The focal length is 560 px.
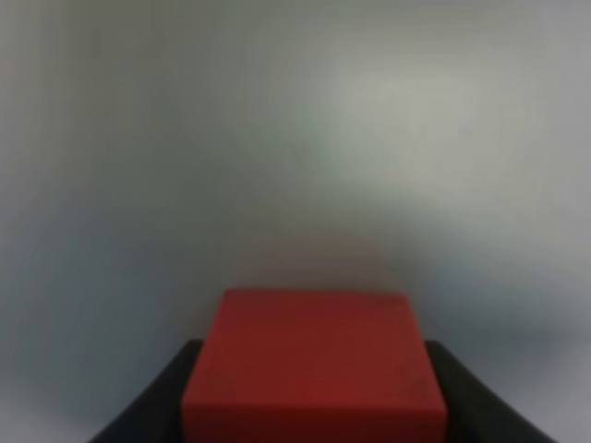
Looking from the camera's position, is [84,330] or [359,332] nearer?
[359,332]

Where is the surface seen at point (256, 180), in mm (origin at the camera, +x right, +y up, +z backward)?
(-8, 7, -112)

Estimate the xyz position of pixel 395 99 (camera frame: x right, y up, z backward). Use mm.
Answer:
(19, 22, -104)

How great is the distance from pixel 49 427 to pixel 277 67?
10.0 cm

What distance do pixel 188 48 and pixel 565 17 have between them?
6.7 centimetres

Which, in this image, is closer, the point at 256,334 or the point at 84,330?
the point at 256,334

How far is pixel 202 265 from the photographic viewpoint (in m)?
0.119

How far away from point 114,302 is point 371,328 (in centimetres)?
5.6

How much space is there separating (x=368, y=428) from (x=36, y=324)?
0.080 metres

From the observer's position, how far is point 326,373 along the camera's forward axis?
0.094 metres

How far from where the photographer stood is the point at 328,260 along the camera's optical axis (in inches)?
4.57

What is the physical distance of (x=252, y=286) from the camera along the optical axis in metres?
0.119

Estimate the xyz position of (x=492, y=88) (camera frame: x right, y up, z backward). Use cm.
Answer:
(3.6, 2.4, -10.3)

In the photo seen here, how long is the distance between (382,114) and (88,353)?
0.084m

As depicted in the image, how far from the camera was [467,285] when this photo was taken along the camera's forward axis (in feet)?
0.379

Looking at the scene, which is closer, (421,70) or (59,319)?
(421,70)

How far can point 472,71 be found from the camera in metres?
0.102

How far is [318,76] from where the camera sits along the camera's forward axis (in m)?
0.105

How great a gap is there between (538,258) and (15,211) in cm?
10.7

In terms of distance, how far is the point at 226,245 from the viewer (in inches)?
4.60

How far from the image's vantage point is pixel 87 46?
10.6 cm
